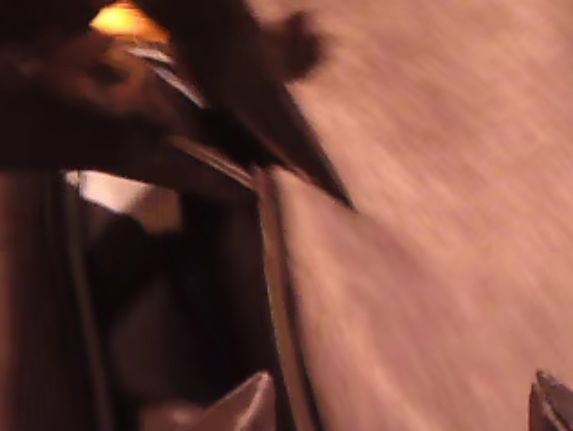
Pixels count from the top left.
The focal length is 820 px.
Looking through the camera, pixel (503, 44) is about 22.5 centimeters away.
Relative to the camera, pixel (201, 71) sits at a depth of 17.8 centimeters.
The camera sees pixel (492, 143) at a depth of 21.7 centimeters.
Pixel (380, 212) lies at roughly 20.4 centimeters from the camera.
